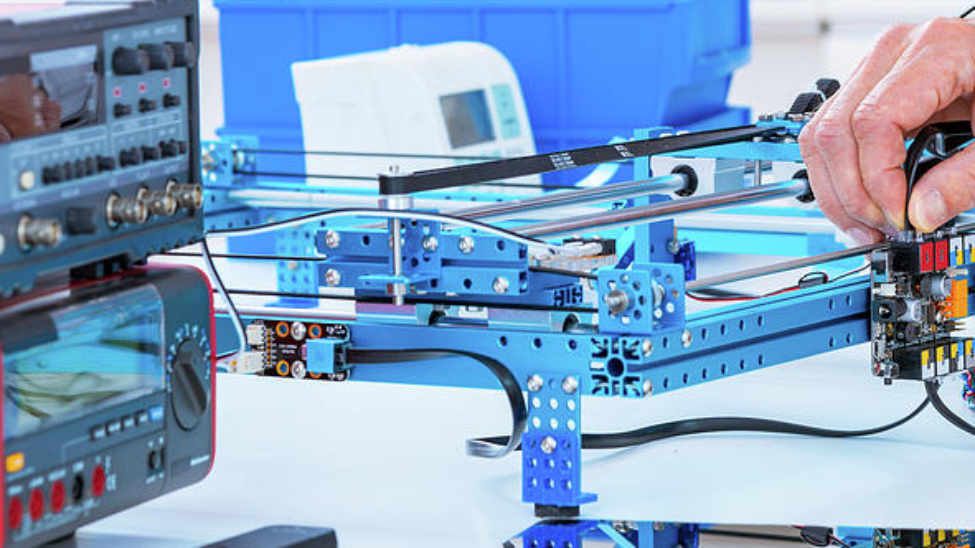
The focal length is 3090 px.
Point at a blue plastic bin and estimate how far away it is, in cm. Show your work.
Pixel: (538, 35)
Edges: (221, 45), (746, 50)
Apparent span = sqrt((746 - 221)**2 + (50 - 45)**2) = 525 px
True span ~ 43.8 cm
Depth = focal length * true span / apparent span = 3090 * 43.8 / 525 = 257.8 cm
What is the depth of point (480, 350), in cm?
168.0
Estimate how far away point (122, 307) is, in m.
1.60
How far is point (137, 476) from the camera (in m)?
1.62
